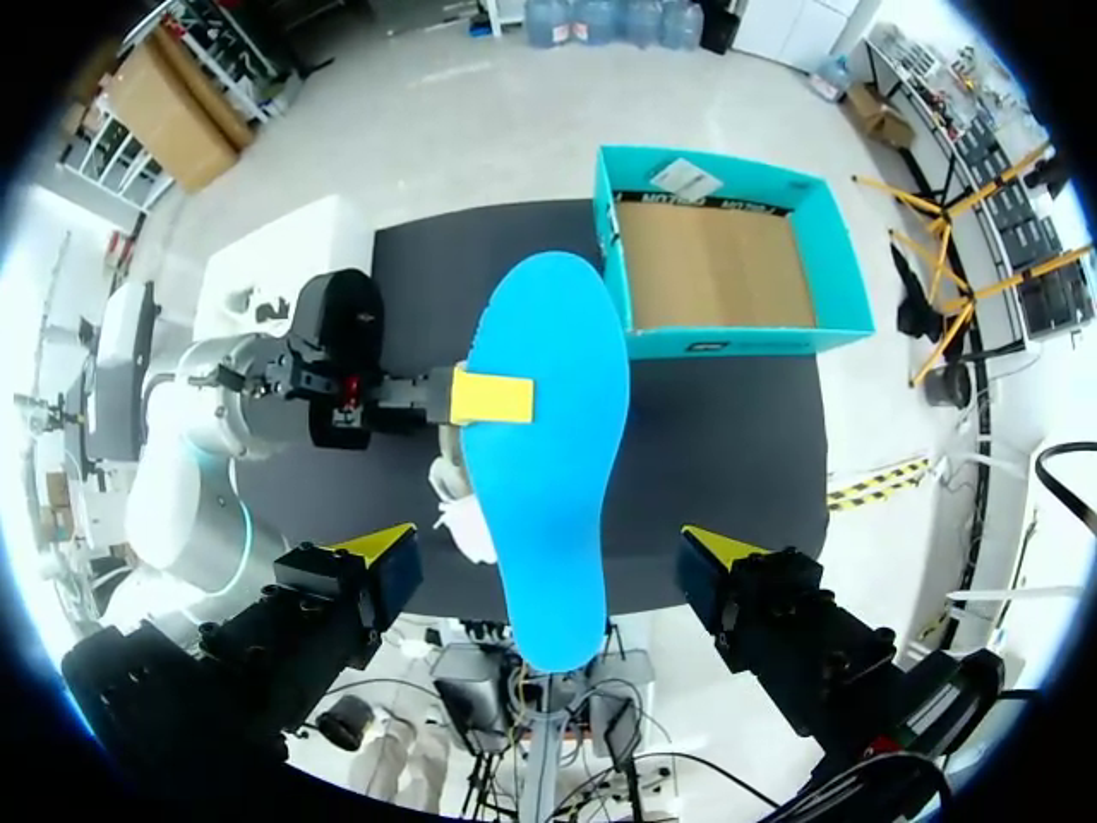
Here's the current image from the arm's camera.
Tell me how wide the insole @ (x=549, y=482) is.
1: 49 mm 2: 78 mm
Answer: 2
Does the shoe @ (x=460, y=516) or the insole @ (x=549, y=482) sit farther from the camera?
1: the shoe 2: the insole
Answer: 1
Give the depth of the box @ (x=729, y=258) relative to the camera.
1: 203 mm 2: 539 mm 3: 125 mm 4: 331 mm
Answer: 2
